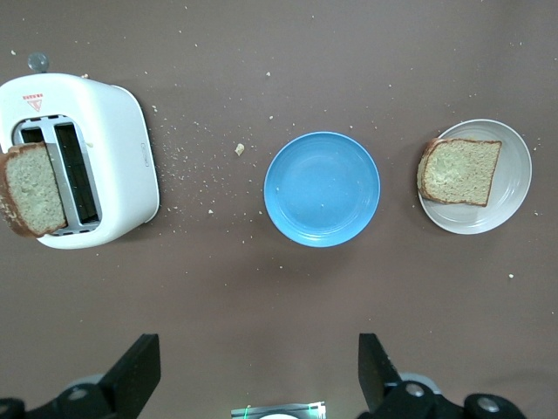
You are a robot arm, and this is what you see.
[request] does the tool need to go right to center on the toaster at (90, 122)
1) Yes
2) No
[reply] 2
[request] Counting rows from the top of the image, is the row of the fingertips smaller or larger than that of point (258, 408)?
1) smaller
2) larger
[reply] 1
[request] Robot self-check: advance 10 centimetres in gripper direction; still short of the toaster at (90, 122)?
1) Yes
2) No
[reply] 1
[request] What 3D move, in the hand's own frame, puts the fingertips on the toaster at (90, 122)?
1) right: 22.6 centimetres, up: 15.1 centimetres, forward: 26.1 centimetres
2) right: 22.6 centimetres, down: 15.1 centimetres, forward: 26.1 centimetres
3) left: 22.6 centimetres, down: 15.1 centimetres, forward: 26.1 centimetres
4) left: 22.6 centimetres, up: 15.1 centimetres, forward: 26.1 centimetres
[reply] 4
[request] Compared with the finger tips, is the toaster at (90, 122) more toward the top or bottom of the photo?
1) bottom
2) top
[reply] 2
